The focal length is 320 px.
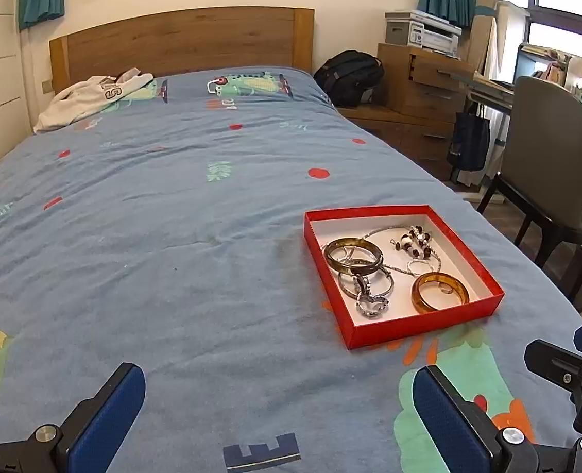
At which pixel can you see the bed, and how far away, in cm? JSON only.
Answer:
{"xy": [169, 243], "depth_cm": 41.3}

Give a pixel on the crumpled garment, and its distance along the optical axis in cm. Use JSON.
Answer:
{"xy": [92, 96], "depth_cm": 116.2}

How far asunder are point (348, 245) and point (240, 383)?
246 mm

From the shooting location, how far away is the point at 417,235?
44.4 centimetres

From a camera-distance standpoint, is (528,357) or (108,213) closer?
(528,357)

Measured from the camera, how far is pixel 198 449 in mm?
203

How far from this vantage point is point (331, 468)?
19.8cm

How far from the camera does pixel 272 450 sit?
20.9cm

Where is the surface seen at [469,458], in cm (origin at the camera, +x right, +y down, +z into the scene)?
(4.8, 5.6, 5.8)

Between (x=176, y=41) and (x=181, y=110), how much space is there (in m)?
0.767

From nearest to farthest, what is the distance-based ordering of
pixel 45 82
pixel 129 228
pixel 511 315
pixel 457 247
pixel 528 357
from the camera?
pixel 528 357 → pixel 511 315 → pixel 457 247 → pixel 129 228 → pixel 45 82

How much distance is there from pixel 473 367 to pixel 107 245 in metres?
0.492

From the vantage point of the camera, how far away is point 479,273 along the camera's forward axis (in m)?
0.358

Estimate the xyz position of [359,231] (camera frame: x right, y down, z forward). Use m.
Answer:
(0.102, -0.009, 0.468)

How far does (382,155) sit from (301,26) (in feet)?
4.285

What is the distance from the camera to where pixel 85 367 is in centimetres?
25.3

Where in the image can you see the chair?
(550, 145)

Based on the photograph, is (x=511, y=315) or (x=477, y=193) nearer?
(x=511, y=315)

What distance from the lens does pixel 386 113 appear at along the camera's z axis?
5.553 feet

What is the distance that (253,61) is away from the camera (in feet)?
5.369
